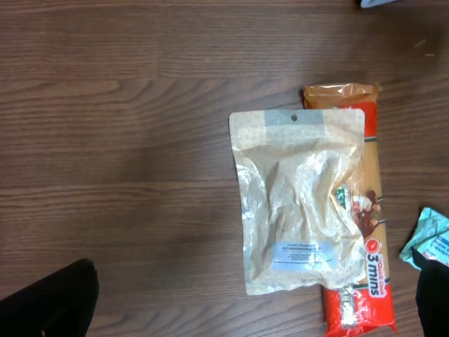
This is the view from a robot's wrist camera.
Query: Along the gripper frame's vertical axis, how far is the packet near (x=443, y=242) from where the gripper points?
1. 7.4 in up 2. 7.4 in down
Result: 2.
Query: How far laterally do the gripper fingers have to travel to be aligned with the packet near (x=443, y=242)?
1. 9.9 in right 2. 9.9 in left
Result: 1.
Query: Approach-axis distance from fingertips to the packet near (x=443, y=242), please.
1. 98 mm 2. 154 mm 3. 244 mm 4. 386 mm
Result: 3.
